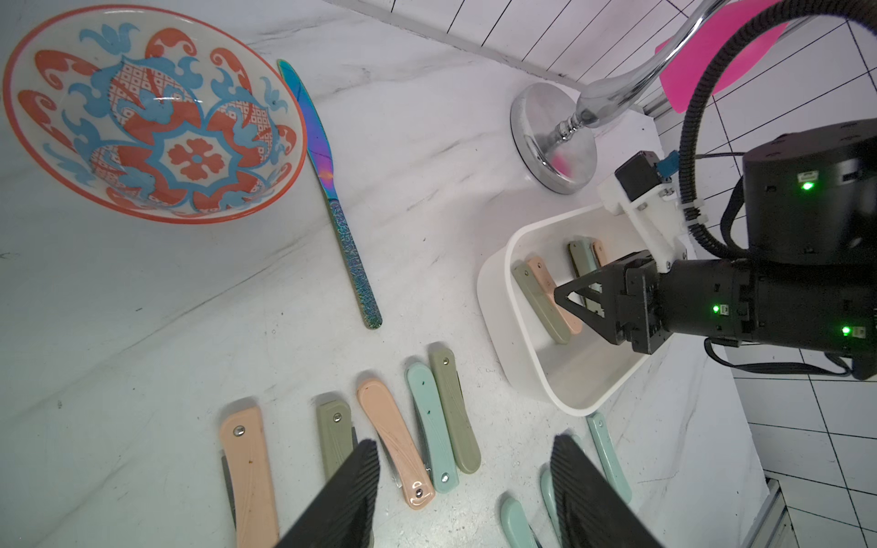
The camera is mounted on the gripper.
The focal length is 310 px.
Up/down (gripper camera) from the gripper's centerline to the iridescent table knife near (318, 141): up
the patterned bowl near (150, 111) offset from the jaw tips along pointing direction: 6.2 in
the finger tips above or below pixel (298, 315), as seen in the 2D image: below
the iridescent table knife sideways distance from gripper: left by 4.5 in
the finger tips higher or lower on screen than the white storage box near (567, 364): lower
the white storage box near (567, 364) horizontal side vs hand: right
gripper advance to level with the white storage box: 8.2 in
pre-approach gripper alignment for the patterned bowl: left by 7.6 in / up by 3.4 in
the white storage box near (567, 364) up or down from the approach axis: down
